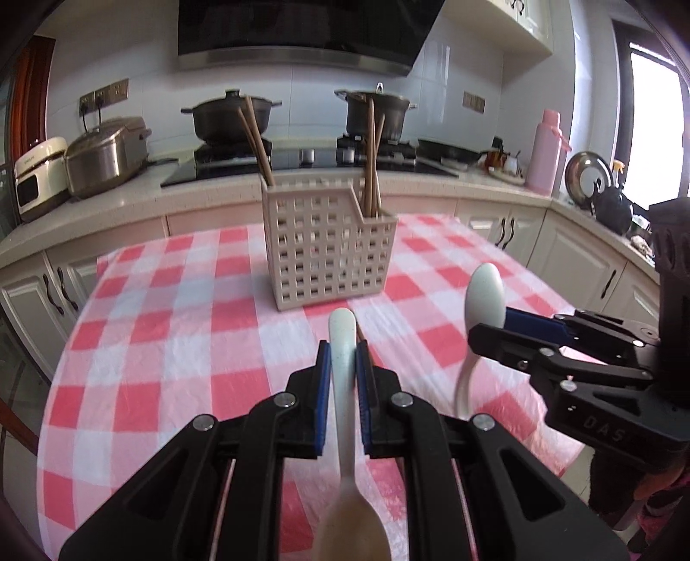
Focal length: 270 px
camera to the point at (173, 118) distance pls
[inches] Its depth is about 28.2 in.
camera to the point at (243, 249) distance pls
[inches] Its depth is about 17.1 in.
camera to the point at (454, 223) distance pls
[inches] Its depth is about 24.9 in.
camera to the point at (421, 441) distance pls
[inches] Its depth is about 2.4 in.
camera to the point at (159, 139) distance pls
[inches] Its depth is about 29.0 in.
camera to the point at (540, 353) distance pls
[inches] Its depth is about 3.9 in.
